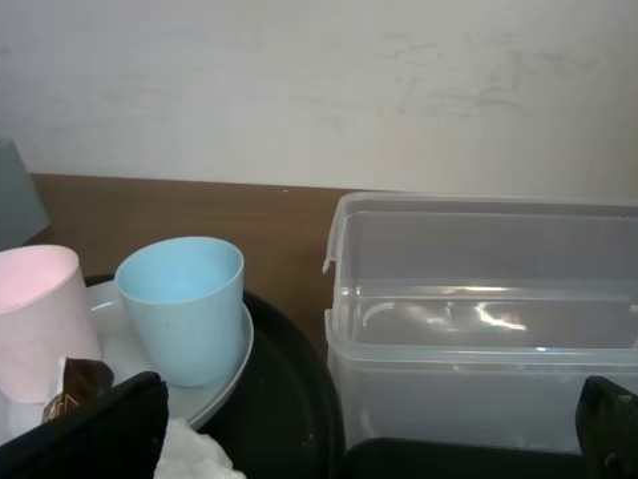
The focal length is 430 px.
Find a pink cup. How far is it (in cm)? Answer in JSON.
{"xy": [20, 325], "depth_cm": 23.9}
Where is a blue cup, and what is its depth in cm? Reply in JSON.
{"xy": [180, 278], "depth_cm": 30.0}
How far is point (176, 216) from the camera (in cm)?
53.8
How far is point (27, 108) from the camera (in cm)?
60.0
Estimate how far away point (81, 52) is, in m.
0.559
